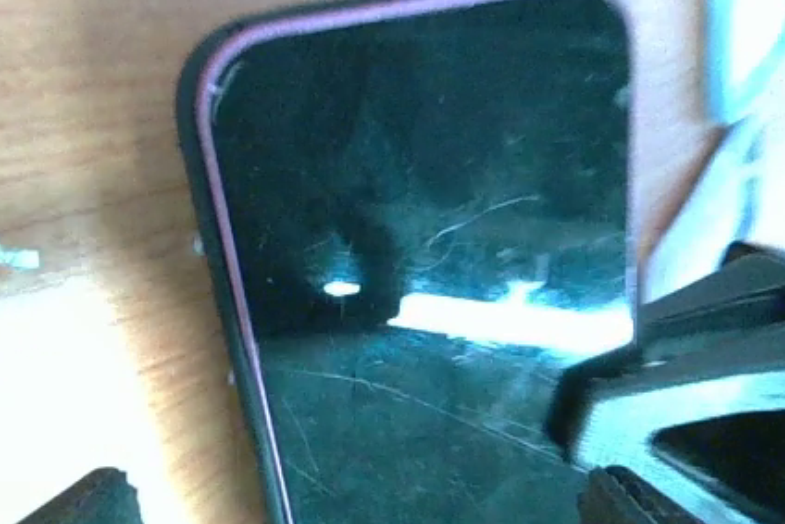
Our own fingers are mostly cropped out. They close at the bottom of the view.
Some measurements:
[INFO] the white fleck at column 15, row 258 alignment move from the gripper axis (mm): 50 left and 26 up
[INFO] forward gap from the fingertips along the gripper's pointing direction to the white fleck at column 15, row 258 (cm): 2.2
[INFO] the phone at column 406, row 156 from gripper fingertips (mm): 51
